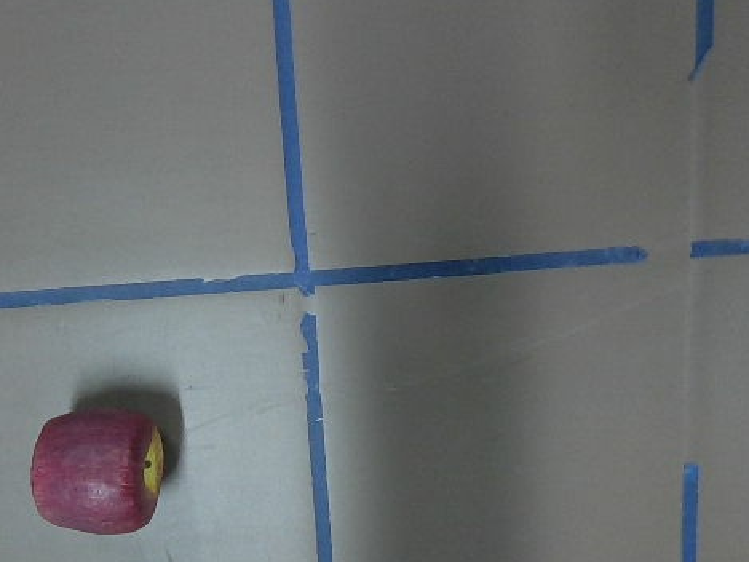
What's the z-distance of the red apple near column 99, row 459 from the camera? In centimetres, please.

It's roughly 42.6 cm from the lens.

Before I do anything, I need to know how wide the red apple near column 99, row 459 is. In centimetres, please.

That'd be about 7.4 cm.

